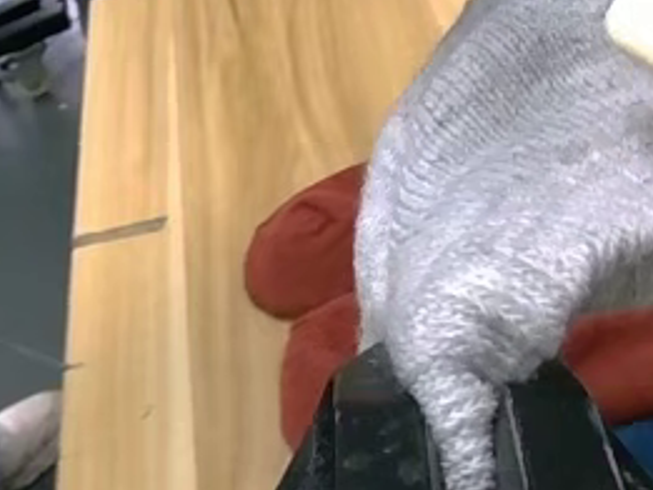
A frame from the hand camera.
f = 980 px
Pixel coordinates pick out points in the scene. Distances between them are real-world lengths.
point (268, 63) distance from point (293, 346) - 18.3 cm.
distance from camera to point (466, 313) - 7.6 cm.
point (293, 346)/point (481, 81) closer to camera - Point (481, 81).
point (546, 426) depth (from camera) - 7.1 cm.
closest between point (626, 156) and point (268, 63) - Point (626, 156).
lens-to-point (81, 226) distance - 42.6 cm.
